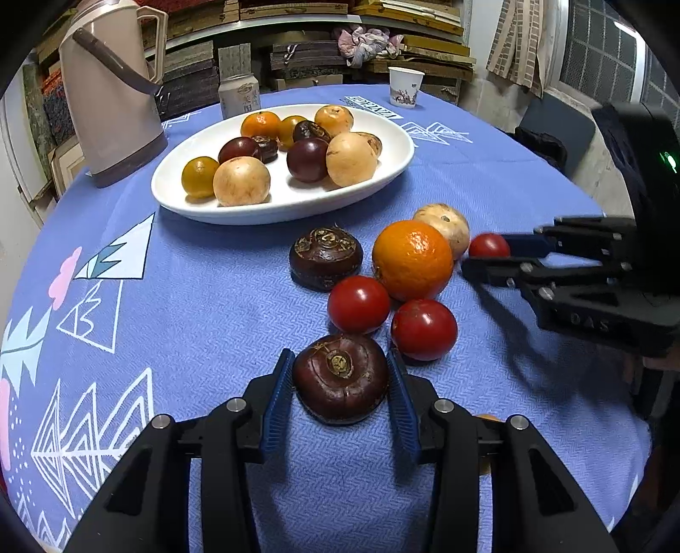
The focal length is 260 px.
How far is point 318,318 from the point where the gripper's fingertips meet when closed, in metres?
0.026

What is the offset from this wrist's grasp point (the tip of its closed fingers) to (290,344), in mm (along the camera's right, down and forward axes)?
(-26, -6, 2)

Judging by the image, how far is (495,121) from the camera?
1180 mm

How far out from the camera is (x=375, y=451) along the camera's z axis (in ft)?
0.330

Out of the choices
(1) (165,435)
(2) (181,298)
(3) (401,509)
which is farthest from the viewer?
(2) (181,298)

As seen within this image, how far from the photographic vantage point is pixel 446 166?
0.259 meters

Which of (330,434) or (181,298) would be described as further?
(181,298)

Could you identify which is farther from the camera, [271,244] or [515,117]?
[515,117]

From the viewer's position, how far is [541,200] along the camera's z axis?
23.7 cm

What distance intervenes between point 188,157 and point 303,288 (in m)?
0.224

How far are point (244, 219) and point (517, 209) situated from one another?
0.258m

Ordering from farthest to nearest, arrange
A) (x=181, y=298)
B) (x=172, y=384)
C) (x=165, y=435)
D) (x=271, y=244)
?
(x=271, y=244) > (x=181, y=298) > (x=172, y=384) > (x=165, y=435)

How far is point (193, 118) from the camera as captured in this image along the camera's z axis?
0.391m

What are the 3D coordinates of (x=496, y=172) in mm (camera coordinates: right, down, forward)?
(199, -151, 267)

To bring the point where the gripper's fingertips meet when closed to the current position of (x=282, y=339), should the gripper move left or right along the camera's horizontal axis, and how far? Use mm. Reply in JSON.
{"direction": "left", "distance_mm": 31}

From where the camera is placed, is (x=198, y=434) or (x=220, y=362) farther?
(x=220, y=362)

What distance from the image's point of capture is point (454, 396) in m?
0.116

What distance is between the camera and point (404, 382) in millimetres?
91

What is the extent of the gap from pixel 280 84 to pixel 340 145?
1.269 metres

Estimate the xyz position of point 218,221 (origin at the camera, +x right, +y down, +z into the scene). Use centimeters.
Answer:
(-8.3, -4.6, 15.8)

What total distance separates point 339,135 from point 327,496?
227 millimetres

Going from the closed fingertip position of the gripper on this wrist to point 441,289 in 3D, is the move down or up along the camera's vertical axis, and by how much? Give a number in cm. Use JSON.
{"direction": "up", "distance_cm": 3.5}

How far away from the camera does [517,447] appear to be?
2.02 inches

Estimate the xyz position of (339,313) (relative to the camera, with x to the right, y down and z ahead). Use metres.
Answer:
(-0.001, 0.011, 0.121)

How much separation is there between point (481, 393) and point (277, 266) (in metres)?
0.143

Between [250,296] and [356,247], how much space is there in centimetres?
6.9

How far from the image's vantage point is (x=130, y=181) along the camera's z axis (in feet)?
0.858
